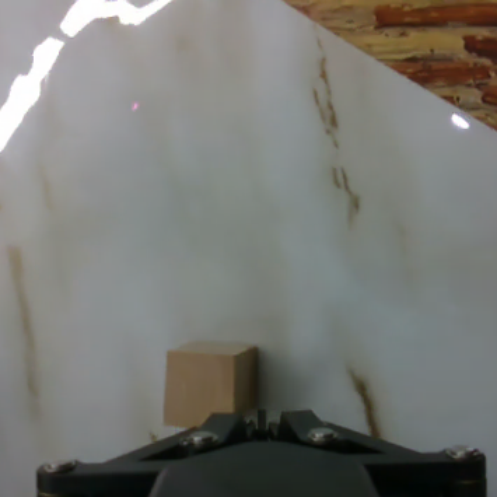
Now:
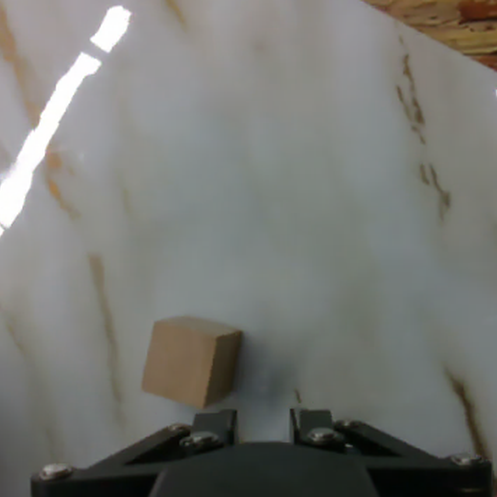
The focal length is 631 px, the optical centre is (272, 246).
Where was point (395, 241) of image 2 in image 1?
[307, 242]
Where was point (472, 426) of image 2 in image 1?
[373, 424]
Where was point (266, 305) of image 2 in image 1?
[182, 303]
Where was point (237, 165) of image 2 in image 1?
[157, 163]
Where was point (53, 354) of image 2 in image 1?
out of view
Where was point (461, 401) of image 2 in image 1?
[363, 400]
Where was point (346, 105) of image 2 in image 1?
[264, 107]
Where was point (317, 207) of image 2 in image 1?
[233, 207]
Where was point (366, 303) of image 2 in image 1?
[277, 302]
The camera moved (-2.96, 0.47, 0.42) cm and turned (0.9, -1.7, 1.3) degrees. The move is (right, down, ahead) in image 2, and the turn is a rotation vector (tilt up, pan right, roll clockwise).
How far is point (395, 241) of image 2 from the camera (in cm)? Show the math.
Match in image 1: (307, 242)
Lens distortion: small
Corrected for the turn = (307, 242) rotated by (-0.9, 1.7, -1.3) degrees = (326, 251)
Parallax in x = 326 - 395 = -69 px
Pixels from centre = 326 - 272 = 54 px
Depth = (focal length * move right - pixels from centre * move ahead) / parallax = (631 * (-2.96) - 54 * 0.42) / (-69) = (-1867.76 - 22.68) / (-69) = -1890.44 / (-69) = 27.4 cm
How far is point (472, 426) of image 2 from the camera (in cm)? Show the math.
Match in image 1: (373, 424)
Lens distortion: small
Corrected for the turn = (373, 424) rotated by (-0.9, 1.7, -1.3) degrees = (397, 433)
Parallax in x = 397 - 472 = -75 px
Pixels from centre = 397 - 272 = 125 px
Depth = (focal length * move right - pixels from centre * move ahead) / parallax = (631 * (-2.96) - 125 * 0.42) / (-75) = (-1867.76 - 52.5) / (-75) = -1920.26 / (-75) = 25.6 cm
